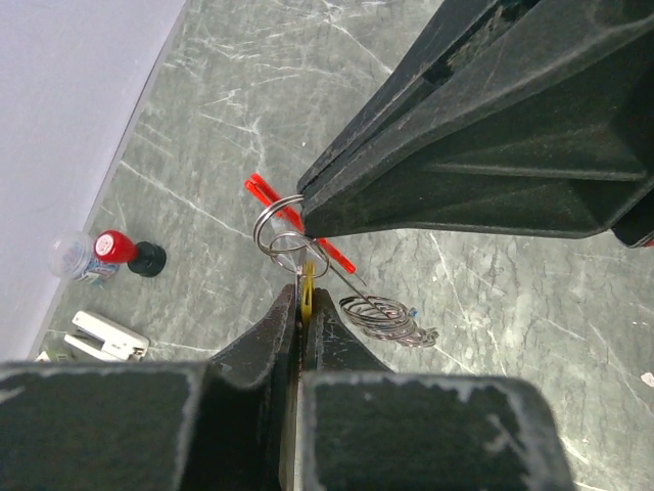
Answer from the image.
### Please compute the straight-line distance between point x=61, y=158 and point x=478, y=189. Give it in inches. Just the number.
22.6

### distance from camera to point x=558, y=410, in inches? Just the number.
12.7

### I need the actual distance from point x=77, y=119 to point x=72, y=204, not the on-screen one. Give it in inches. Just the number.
4.5

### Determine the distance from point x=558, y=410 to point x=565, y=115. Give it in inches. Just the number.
12.5

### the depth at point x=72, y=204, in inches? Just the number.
21.4

